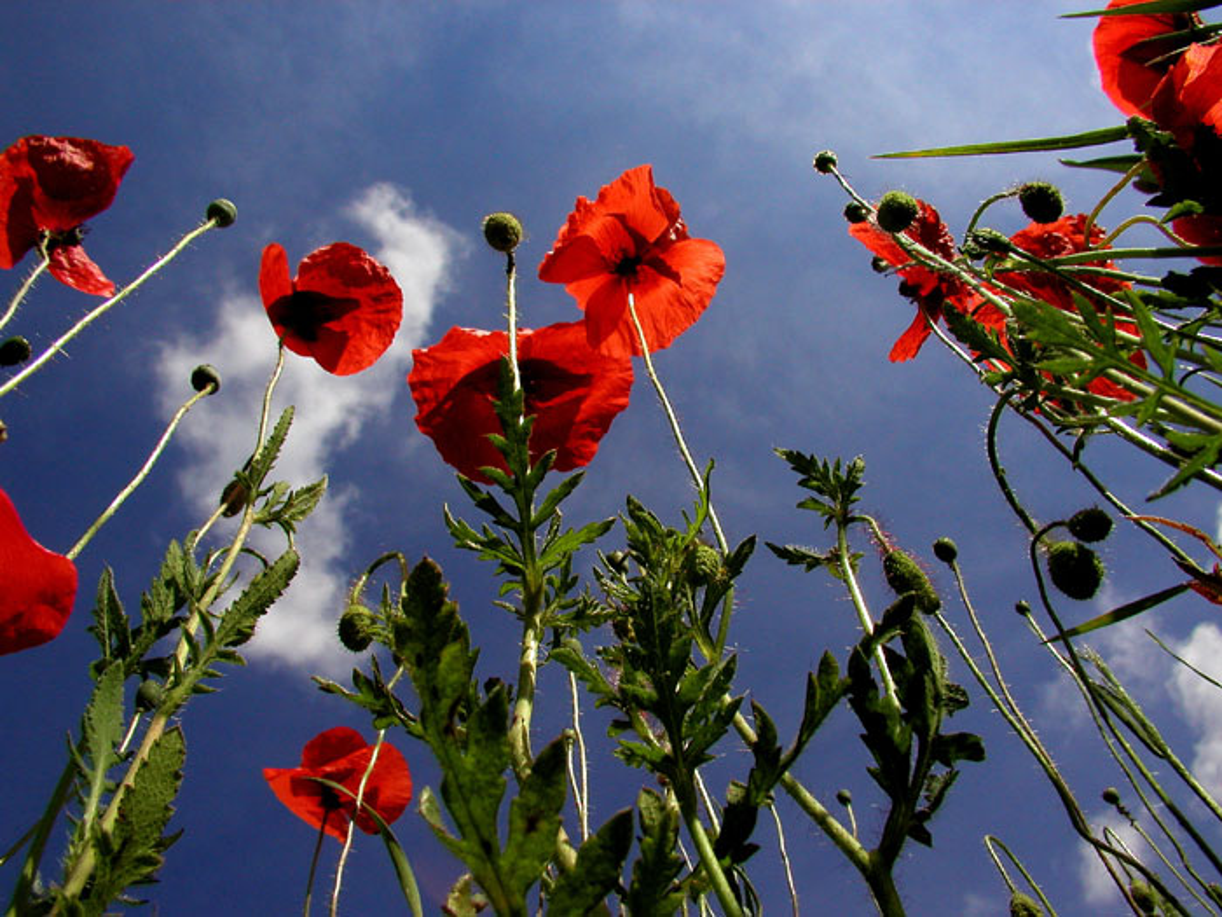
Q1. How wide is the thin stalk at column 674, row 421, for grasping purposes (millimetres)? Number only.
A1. 3

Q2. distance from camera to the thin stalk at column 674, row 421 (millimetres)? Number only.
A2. 294

